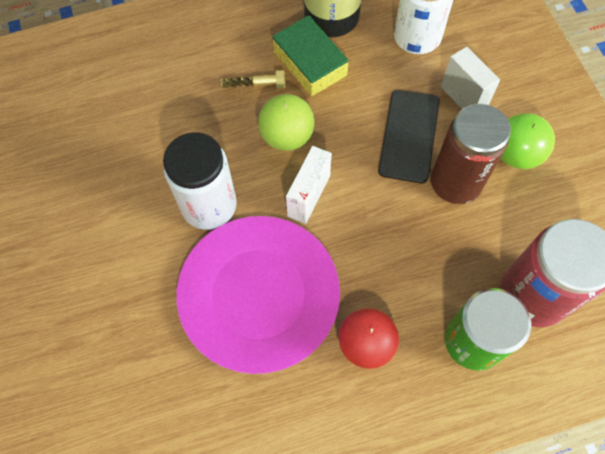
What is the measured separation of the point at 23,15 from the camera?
79.95 inches

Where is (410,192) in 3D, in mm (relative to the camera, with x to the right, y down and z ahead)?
(151, -48, 897)

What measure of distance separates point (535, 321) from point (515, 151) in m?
0.224

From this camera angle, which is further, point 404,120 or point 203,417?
point 404,120

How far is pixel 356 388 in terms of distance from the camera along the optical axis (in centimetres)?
79.3

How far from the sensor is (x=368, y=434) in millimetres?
772

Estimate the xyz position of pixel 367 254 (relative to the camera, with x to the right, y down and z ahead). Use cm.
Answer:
(8.7, 3.7, 86.1)

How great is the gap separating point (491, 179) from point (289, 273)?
31.3 centimetres

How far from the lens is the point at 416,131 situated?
925 millimetres

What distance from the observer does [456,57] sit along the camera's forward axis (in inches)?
35.27

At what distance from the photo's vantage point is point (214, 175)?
75.8 cm

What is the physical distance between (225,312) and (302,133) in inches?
10.37

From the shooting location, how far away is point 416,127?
3.044ft

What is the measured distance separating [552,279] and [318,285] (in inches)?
11.15

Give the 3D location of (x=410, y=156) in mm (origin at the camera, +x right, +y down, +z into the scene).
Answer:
(153, -100, 909)

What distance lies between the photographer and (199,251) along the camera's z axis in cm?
85.0

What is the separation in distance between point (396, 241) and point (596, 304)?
10.32 inches

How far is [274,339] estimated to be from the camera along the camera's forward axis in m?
0.812

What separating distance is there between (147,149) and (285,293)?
0.303m
